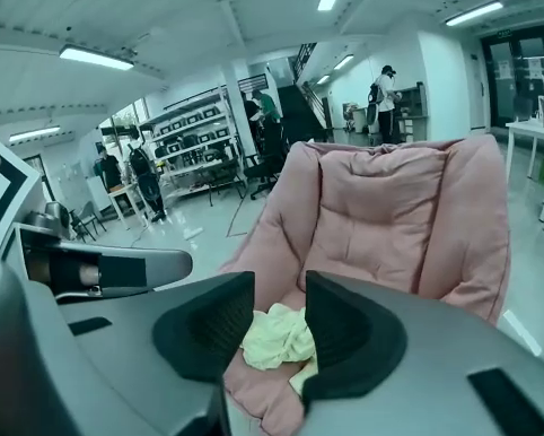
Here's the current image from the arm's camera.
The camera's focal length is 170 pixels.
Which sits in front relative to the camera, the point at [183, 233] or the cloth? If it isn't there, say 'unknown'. The cloth
